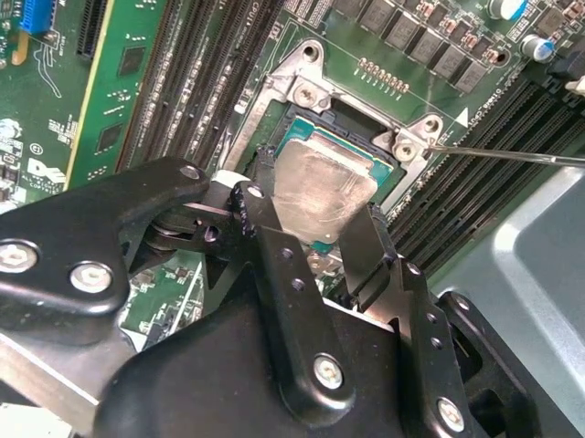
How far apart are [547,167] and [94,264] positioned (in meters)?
0.176

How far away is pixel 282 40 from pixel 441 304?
103 mm

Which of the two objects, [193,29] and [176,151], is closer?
[193,29]

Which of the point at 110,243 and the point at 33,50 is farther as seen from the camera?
the point at 33,50

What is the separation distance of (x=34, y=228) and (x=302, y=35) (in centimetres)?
10.3

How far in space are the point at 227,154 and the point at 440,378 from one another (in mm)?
112

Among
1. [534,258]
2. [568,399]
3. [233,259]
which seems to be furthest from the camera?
[534,258]

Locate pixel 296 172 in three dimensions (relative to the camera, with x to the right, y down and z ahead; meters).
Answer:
(0.002, -0.017, 0.140)

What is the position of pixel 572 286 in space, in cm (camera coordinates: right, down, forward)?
(10.8, 2.7, 13.8)

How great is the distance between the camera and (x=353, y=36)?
126 mm

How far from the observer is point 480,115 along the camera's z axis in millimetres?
142

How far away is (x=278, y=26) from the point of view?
12.4cm

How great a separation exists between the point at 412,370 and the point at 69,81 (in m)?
0.149

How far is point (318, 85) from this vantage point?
132mm

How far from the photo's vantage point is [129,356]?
6.1 cm

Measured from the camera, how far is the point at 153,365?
5.5 cm

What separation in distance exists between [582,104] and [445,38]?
0.190 ft

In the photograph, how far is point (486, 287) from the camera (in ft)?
0.551

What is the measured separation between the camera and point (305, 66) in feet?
0.426

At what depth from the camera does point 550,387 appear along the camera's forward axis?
128 millimetres

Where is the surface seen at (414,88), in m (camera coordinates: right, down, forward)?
(0.047, -0.049, 0.136)

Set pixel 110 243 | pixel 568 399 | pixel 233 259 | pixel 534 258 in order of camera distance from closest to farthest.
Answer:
pixel 110 243 → pixel 233 259 → pixel 568 399 → pixel 534 258

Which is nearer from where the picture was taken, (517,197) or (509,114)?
(509,114)
